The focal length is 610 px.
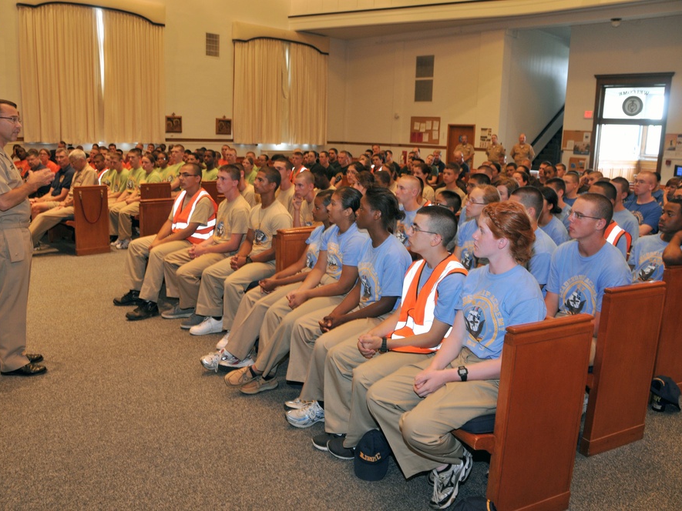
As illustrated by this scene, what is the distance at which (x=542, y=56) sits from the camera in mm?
16375

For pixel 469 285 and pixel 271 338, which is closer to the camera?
pixel 469 285

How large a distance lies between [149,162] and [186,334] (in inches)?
176

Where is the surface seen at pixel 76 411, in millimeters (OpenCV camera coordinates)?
(-1500, 886, 3407)

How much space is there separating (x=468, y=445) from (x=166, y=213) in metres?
4.70

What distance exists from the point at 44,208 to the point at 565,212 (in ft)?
21.2

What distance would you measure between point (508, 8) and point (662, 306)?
473 inches

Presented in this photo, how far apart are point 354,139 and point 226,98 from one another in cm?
443

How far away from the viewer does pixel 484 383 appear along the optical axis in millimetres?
2594

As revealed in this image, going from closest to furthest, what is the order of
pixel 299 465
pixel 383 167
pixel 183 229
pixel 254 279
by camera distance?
1. pixel 299 465
2. pixel 254 279
3. pixel 183 229
4. pixel 383 167

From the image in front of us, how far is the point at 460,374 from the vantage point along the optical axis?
258 cm

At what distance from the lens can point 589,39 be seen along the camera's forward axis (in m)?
14.3

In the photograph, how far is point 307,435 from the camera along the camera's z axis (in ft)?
10.7

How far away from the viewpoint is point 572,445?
8.62ft

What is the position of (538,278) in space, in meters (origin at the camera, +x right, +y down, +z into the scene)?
(1.16, 0.13, 3.58)

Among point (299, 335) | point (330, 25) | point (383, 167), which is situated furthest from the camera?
point (330, 25)

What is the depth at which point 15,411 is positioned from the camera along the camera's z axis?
3.39 metres

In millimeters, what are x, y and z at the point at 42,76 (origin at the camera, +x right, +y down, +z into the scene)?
(-6401, -3846, 12868)

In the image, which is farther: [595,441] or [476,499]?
[595,441]

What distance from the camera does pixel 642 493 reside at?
2801 mm

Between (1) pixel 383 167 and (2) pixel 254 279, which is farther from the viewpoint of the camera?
(1) pixel 383 167

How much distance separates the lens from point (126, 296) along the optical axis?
18.0 feet

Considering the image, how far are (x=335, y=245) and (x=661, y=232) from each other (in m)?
2.25
